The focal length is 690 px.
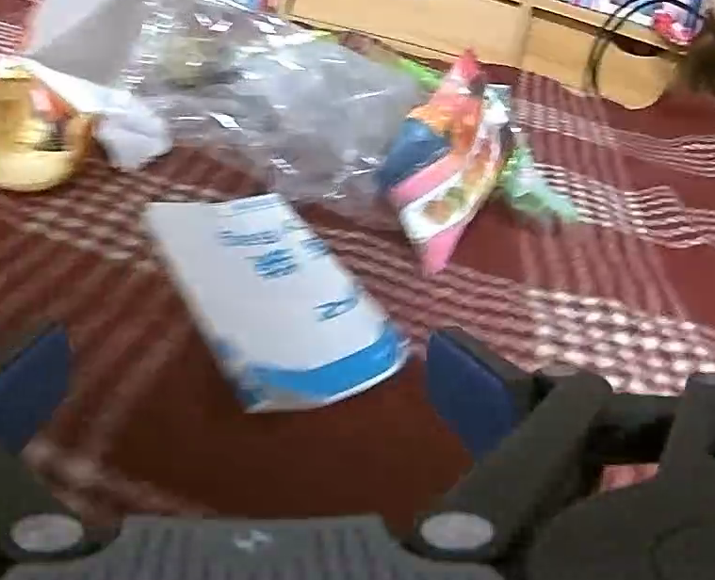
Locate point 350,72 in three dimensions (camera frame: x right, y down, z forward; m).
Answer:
(-0.002, -0.093, 0.292)

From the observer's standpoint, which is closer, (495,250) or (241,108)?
(241,108)

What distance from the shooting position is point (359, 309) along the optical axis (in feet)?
0.801

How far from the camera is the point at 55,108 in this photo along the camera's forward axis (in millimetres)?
286

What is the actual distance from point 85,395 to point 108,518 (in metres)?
0.042

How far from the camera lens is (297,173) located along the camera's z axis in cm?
28.8

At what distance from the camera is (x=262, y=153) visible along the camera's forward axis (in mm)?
283

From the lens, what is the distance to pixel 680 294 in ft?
1.057

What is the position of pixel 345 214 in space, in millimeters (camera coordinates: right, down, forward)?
(-5, -32, 299)

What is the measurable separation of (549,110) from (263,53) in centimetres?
34.5

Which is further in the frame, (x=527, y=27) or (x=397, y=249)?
(x=527, y=27)

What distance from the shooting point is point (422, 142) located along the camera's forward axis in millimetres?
267

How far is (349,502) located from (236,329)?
7.3 cm

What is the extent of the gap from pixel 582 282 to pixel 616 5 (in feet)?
1.553

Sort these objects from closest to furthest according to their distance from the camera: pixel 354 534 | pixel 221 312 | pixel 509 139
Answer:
pixel 354 534 → pixel 221 312 → pixel 509 139

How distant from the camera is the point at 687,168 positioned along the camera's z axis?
503 mm

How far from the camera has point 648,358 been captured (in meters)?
0.271

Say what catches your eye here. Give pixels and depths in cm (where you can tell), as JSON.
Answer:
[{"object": "white-and-blue carton", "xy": [277, 300], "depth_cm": 24.6}, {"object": "bright snack wrapper", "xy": [452, 165], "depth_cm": 27.0}, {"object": "wooden drawer box", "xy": [460, 15], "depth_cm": 65.6}, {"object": "crumpled clear plastic bag", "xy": [253, 88]}]
